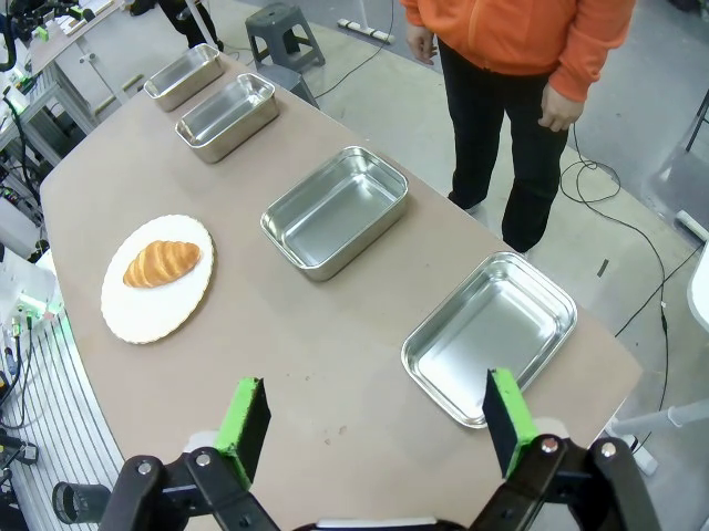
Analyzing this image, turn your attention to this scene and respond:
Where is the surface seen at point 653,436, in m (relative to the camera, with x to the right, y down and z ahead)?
(1.037, 0.565, 1.029)

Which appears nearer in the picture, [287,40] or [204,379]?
[204,379]

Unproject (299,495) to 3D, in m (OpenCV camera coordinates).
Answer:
(-0.065, 0.258, 0.415)

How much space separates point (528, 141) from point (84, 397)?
119.2 centimetres

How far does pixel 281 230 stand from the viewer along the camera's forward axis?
0.57 m

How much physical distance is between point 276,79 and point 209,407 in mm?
1427

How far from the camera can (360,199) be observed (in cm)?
57.8

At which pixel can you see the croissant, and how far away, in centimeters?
[162,264], 54.5 centimeters

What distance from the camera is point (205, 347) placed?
519mm

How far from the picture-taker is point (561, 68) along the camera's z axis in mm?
600

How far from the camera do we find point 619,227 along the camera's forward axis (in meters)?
1.41

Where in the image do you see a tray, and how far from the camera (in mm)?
(490,335), 458 mm

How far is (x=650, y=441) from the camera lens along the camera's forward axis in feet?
3.36

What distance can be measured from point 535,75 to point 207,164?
2.174ft

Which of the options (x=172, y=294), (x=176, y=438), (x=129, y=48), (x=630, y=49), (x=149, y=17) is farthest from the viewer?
(x=149, y=17)

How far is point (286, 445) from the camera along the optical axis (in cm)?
44.5

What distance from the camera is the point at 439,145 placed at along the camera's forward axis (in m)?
1.80

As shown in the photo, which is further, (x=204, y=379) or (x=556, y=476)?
(x=204, y=379)

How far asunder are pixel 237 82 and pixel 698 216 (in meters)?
1.94
